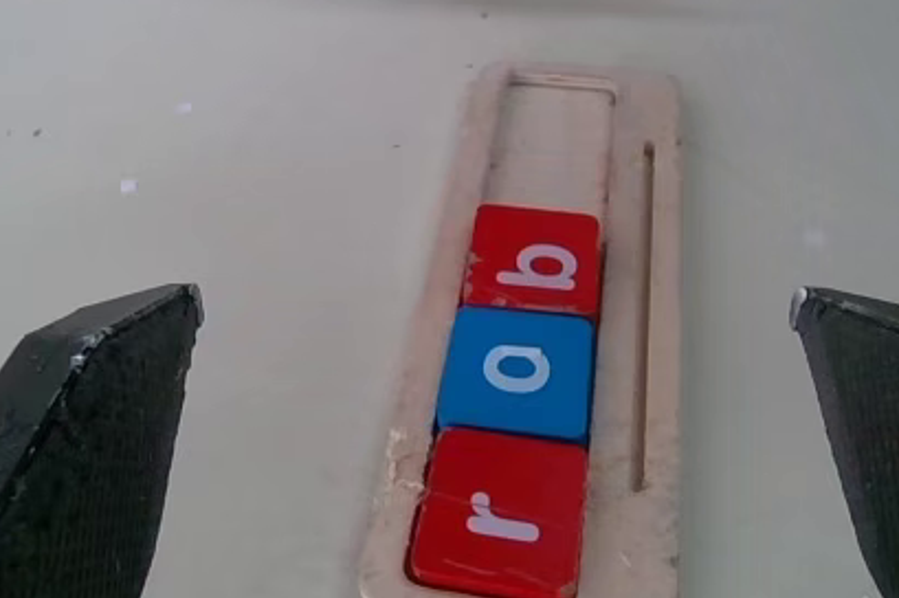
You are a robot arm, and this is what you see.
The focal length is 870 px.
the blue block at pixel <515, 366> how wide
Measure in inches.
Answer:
Roughly 1.2 in
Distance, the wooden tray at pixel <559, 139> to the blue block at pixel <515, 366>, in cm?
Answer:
Roughly 8.3 cm
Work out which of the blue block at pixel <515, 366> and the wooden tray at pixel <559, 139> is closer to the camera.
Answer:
The blue block
